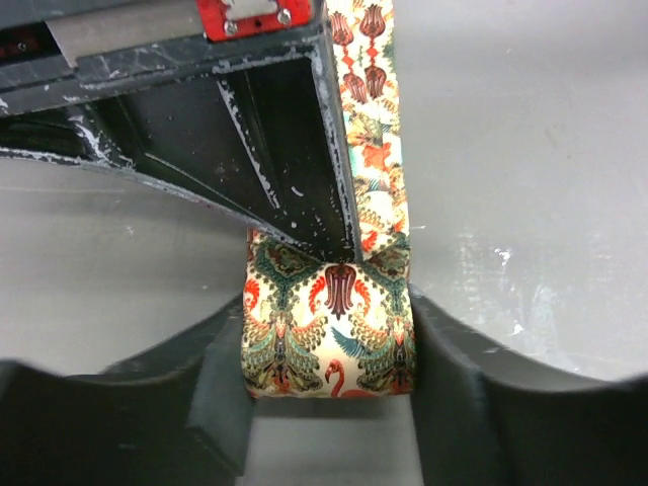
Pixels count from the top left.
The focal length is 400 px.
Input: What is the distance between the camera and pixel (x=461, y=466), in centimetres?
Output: About 7.7 centimetres.
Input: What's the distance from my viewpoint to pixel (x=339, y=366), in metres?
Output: About 0.112 metres.
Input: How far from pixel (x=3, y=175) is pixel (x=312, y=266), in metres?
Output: About 0.146 metres.
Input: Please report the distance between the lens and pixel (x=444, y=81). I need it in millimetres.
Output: About 183 millimetres.
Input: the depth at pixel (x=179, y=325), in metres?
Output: About 0.149 metres.
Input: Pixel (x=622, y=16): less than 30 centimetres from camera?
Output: Yes.
